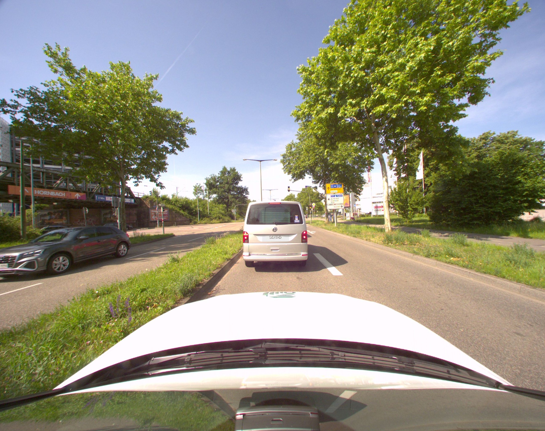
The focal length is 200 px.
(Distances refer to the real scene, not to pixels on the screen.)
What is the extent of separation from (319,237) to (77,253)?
12102 mm

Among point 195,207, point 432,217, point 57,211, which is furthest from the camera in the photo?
point 195,207

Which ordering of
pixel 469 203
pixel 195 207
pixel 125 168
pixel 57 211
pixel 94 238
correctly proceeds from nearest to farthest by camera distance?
pixel 94 238 → pixel 469 203 → pixel 125 168 → pixel 57 211 → pixel 195 207

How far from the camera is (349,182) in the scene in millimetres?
25358

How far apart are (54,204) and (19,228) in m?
25.8

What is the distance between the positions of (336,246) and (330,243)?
2.98ft

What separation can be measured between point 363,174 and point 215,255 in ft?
76.6

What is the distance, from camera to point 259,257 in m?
5.40

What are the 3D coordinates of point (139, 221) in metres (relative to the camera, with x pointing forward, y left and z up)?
(44.07, 29.68, -1.52)

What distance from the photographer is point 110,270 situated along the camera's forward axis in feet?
21.7

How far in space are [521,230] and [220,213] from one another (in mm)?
63860

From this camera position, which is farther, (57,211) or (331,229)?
(57,211)

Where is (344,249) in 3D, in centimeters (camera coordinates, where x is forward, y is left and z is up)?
(885, -294, -151)

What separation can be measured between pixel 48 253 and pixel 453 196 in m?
21.1

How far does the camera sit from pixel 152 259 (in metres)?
8.16

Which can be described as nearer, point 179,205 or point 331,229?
point 331,229

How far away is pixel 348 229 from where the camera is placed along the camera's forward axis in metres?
18.0

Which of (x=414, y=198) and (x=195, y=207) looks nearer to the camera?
(x=414, y=198)

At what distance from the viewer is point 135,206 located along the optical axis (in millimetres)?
44187

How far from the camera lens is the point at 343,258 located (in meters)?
7.12

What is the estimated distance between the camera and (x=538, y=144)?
53664mm

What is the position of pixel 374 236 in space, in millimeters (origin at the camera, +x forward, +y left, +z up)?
(11925, -5750, -1280)

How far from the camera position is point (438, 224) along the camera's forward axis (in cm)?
1711
